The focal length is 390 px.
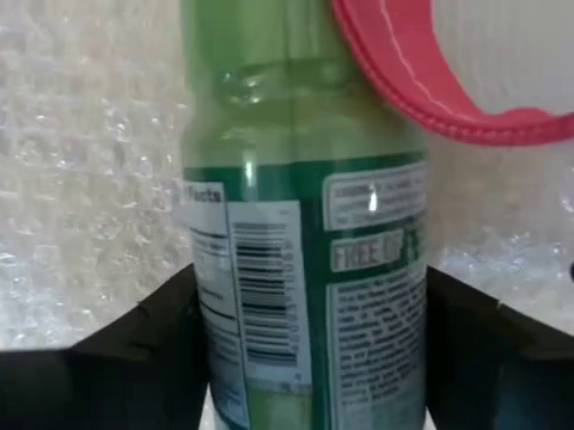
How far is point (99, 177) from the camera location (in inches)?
4.31

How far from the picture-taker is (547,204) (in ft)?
0.374

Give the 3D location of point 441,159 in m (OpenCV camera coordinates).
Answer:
(0.045, -0.016, 0.113)

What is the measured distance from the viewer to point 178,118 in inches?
4.23

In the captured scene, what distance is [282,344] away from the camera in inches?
2.56

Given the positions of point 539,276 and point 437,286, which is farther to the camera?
point 539,276

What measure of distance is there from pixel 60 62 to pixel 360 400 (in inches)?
4.42

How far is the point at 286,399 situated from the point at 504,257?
84mm

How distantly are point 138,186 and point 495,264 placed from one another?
0.108 metres

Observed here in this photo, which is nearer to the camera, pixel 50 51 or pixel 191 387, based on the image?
pixel 191 387

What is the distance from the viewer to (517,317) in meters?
0.066

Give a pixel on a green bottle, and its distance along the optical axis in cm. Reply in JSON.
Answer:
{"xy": [304, 239], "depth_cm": 6.2}

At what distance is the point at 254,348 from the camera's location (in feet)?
0.220

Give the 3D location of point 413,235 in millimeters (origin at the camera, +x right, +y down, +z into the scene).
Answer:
(23, 4, 71)

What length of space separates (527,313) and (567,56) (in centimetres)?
7.5

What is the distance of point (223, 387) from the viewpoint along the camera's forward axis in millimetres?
73

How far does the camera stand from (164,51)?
4.09 inches
